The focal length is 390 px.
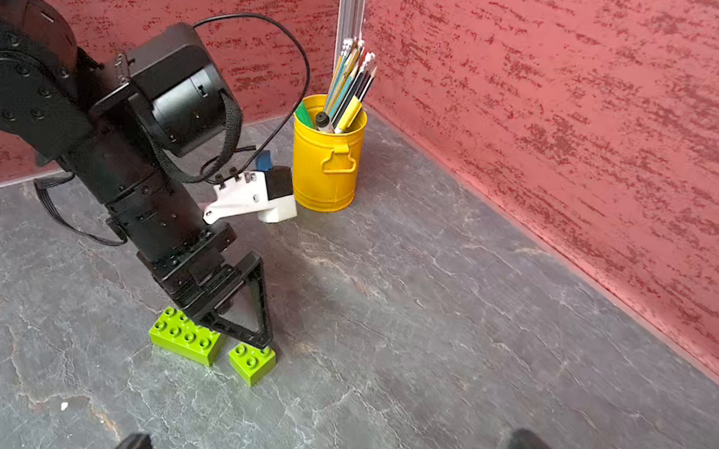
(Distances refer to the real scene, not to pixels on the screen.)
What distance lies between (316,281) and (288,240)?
0.070 meters

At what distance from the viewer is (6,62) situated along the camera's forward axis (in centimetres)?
18.9

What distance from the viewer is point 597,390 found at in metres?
0.412

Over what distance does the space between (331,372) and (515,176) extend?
14.97 inches

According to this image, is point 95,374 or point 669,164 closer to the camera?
point 95,374

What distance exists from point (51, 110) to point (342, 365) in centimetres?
30.2

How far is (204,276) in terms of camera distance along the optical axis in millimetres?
289

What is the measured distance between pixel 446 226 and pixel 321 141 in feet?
0.682

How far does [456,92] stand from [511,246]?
0.236m

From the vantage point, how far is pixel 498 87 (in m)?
0.566

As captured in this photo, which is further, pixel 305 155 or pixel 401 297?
pixel 305 155

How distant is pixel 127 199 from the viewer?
0.269 meters

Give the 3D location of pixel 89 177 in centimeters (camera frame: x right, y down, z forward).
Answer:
(-18.6, -3.0, 25.6)

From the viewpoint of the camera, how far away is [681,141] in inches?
16.66

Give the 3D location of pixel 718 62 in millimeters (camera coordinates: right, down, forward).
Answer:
(317, -133, 385)

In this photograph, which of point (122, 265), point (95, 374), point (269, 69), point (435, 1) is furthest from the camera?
point (269, 69)

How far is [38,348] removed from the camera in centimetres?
34.5

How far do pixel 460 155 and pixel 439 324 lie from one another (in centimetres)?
31.2

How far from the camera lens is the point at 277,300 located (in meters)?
0.427

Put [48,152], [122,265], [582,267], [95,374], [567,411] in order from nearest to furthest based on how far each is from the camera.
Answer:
[48,152] < [95,374] < [567,411] < [122,265] < [582,267]

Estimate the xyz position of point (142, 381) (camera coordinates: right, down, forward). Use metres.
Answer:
(-0.199, 0.134, 0.341)

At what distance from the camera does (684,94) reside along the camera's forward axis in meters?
0.410

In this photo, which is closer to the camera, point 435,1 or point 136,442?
point 136,442
